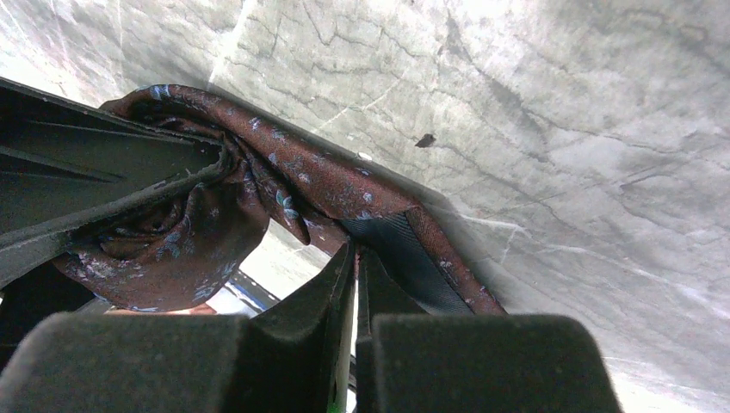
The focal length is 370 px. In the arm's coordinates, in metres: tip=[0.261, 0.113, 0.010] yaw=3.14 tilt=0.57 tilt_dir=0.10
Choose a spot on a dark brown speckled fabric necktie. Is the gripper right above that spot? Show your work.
Dark brown speckled fabric necktie: pixel (158, 264)
Spot straight below the gripper: (363, 243)
Gap right in the image ≈ -0.042 m
Gap up in the image ≈ 0.025 m, after correcting for the viewing angle (in raw pixels, the point is below the landing spot)
Image right, in the arm's axes = (cos(yaw), sin(yaw)) = (cos(3.14), sin(3.14)) = (-1.000, 0.002)
Image up, in the arm's axes = (-sin(yaw), cos(yaw)) = (-0.002, -1.000)
Move = gap right × image right + gap up × image up = -0.042 × (-1.000, 0.002) + 0.025 × (-0.002, -1.000) = (0.042, -0.025) m
Target = tip + move = (0.261, 0.113) + (0.042, -0.025) = (0.303, 0.088) m
Distance to move = √(0.042² + (-0.025)²) = 0.049 m
Lined up (within 0.02 m)? 0.049 ≥ 0.02, so no
